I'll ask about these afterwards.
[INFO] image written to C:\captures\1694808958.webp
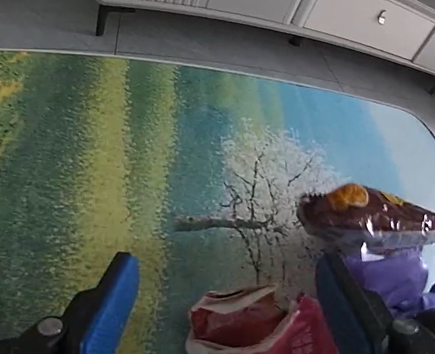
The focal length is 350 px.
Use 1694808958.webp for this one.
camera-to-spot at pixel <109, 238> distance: 15.7cm.
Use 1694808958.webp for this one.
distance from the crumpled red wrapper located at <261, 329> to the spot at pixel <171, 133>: 12.4cm.
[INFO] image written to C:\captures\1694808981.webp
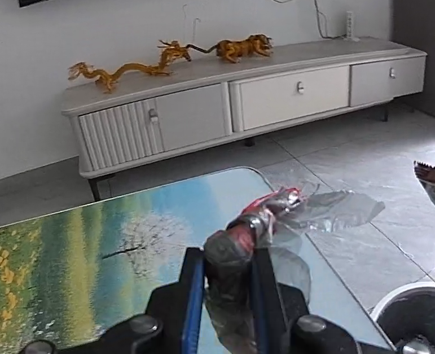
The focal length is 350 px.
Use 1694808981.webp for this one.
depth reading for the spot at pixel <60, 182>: 151.9cm.
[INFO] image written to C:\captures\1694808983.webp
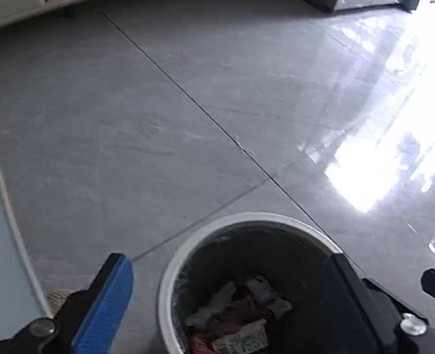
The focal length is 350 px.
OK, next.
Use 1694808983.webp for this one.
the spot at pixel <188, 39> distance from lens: 115.8cm.
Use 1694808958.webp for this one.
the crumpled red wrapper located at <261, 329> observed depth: 12.3cm.
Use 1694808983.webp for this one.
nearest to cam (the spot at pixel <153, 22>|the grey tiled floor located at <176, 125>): The grey tiled floor located at <176, 125>.
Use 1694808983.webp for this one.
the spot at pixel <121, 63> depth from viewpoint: 102.0cm.
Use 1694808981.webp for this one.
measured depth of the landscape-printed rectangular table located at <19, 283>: 38.9cm.
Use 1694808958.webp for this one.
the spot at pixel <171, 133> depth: 20.4cm.
